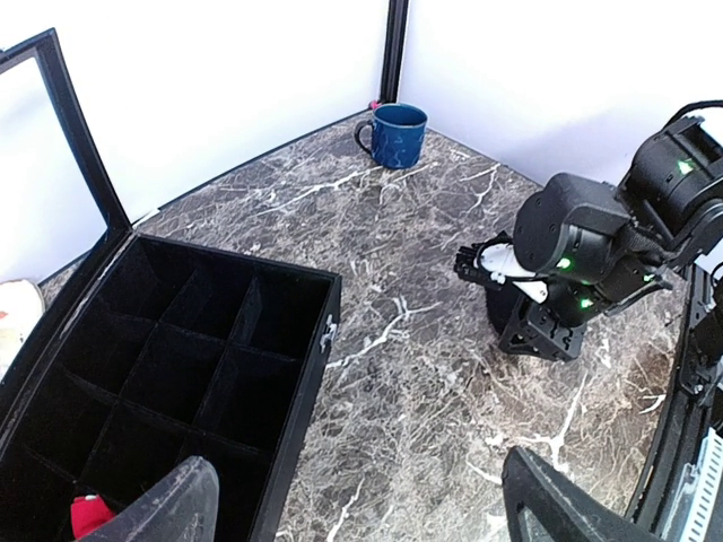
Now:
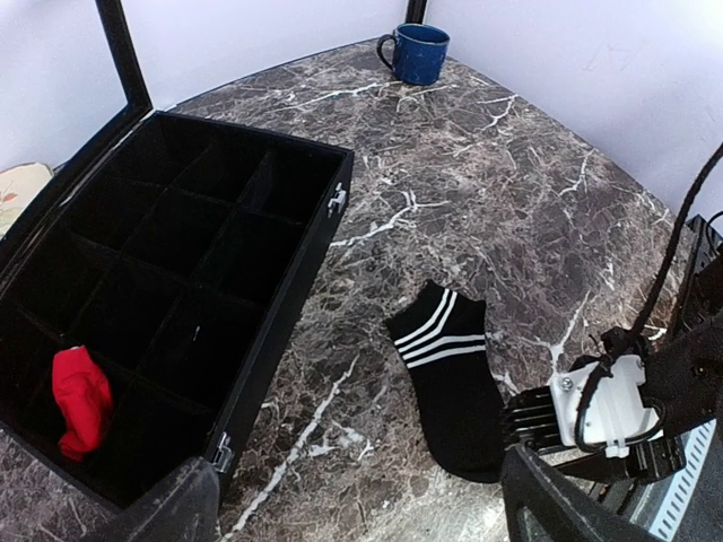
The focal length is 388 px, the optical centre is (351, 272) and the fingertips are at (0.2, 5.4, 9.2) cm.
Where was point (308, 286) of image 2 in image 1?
[309, 413]
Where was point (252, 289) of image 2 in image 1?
[254, 433]
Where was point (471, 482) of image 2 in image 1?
out of view
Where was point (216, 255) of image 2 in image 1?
[215, 397]
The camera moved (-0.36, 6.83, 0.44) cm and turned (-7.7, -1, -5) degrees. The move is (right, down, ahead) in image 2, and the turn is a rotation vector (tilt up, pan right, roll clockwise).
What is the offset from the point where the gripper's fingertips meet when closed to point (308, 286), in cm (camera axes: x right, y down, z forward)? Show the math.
Same point in image 1: (309, 413)
Lens distortion: too large to triangulate
Depth ~ 34.2 cm
Right of the camera = (x - centre x) * depth / focal length = (308 - 351) * 34.2 / 388 = -3.8 cm
Down from the camera = (y - centre y) * depth / focal length = (286 - 272) * 34.2 / 388 = 1.2 cm
From the fingertips = (right, down, depth) - fingertips = (-3.8, 1.2, 34.2) - (0.2, 5.4, 9.2) = (-4.0, -4.2, 25.0) cm
Would closing now pinch that exact spot? no
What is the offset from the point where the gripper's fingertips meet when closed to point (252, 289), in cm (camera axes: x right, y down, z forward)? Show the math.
Same point in image 1: (254, 433)
Lens distortion: too large to triangulate
Depth ~ 33.9 cm
Right of the camera ~ -8.9 cm
Down from the camera ~ 1.5 cm
From the fingertips = (right, down, depth) - fingertips = (-8.9, 1.5, 33.9) - (0.2, 5.4, 9.2) = (-9.1, -3.9, 24.7) cm
Would closing now pinch that exact spot? no
